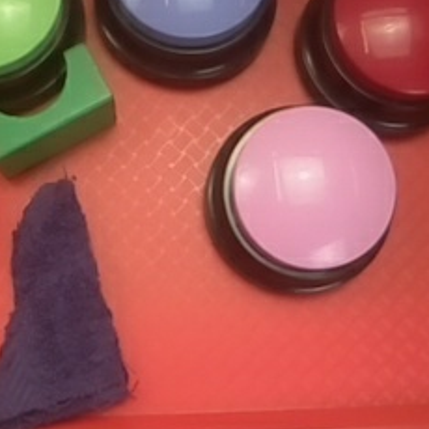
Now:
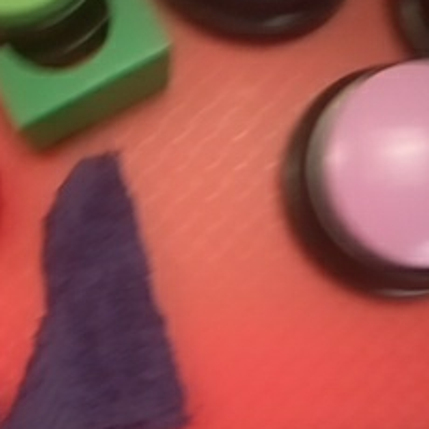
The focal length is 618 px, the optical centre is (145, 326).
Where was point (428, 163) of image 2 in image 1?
[316, 188]
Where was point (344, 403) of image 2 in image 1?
[257, 381]
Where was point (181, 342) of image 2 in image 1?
[125, 331]
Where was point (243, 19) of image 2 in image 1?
[174, 70]
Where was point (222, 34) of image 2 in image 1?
[159, 80]
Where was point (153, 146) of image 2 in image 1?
[103, 172]
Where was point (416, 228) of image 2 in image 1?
[305, 239]
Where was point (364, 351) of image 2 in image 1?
[274, 338]
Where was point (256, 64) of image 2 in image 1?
[187, 105]
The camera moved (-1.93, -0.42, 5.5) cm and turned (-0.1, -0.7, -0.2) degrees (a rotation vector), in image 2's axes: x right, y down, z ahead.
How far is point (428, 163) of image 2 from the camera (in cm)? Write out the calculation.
In image 1: (316, 188)
Lens distortion: too large to triangulate
Estimated depth ≈ 19.8 cm
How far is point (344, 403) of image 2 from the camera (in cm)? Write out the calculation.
In image 1: (257, 381)
Lens distortion: small
Corrected for the turn = (257, 381) rotated by (0.1, 0.7, 0.2) degrees = (265, 380)
Parallax in x = 265 - 344 = -79 px
Pixels from centre = 265 - 145 = 120 px
Depth = (focal length * move right - pixels from centre * move ahead) / parallax = (618 * (-1.93) - 120 * 5.5) / (-79) = (-1192.74 - 660) / (-79) = -1852.74 / (-79) = 23.5 cm
